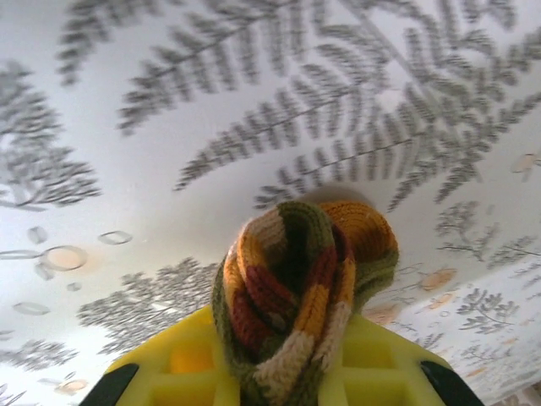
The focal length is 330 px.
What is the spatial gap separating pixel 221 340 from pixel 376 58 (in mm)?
70

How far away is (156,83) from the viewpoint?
0.061 m

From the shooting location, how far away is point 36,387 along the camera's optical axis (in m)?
0.117

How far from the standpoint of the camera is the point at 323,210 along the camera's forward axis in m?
0.093

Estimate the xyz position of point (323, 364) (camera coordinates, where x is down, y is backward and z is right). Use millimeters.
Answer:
(30, -62, 9)

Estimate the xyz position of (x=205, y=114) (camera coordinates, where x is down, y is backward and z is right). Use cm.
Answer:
(-1.8, -6.8, -1.4)

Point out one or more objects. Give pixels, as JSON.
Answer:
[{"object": "sock", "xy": [296, 280]}]

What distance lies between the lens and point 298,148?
0.264 feet

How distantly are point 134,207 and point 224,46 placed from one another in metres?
0.042

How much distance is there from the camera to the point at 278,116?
7.3 cm

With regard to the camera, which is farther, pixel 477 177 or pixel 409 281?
pixel 409 281

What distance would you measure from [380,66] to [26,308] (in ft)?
0.362

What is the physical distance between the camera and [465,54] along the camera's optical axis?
0.251 ft

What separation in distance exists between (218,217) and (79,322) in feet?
0.186

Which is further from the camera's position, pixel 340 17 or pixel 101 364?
pixel 101 364

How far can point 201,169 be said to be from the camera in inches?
3.01

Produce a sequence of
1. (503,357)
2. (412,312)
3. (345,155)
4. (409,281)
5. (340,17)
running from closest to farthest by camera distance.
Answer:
(340,17) < (345,155) < (409,281) < (412,312) < (503,357)

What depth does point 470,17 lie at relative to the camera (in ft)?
0.232
